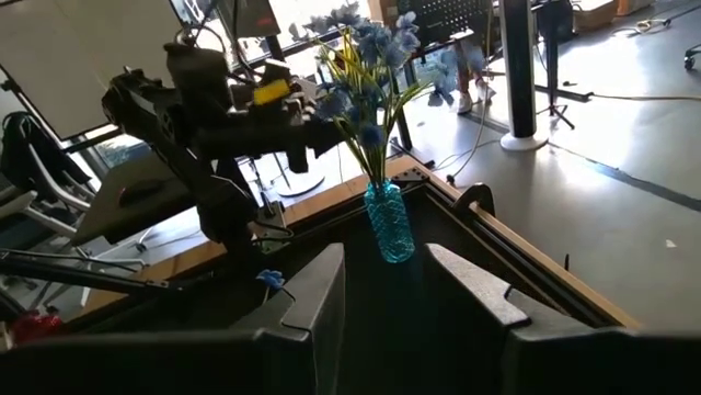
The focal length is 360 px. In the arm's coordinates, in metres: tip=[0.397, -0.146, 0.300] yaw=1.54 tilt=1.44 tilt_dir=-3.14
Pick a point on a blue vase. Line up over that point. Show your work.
Blue vase: pixel (388, 223)
Going straight down, the gripper lands: below the picture
Offset right in the picture ≈ -0.026 m
Offset up in the picture ≈ 0.358 m
Picture right, in the arm's axes = (cos(yaw), sin(yaw)) = (cos(1.54), sin(1.54)) = (0.031, 1.000)
Picture up, in the arm's axes = (-sin(yaw), cos(yaw)) = (-1.000, 0.031)
Move = offset right × picture right + offset up × picture up = -0.026 × (0.031, 1.000) + 0.358 × (-1.000, 0.031) = (-0.359, -0.015) m
New position = tip + move = (0.397, -0.146) + (-0.359, -0.015) = (0.038, -0.161) m
Length of the move = √((-0.359)² + (-0.015)²) = 0.359 m
Lined up to begin with (within 0.02 m)? 0.359 ≥ 0.02, so no
